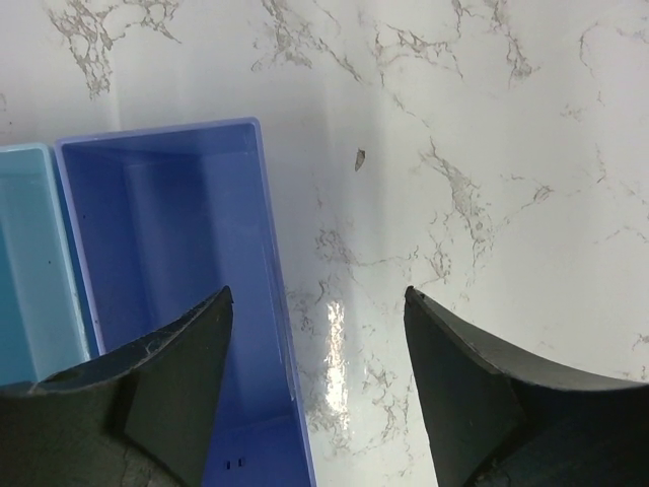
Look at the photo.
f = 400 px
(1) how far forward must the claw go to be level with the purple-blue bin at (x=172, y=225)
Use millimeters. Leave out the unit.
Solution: 71
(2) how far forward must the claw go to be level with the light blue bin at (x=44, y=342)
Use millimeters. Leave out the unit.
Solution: 23
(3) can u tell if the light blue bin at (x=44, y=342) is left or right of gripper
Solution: left
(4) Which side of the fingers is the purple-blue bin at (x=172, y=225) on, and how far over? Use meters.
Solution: 0.081 left
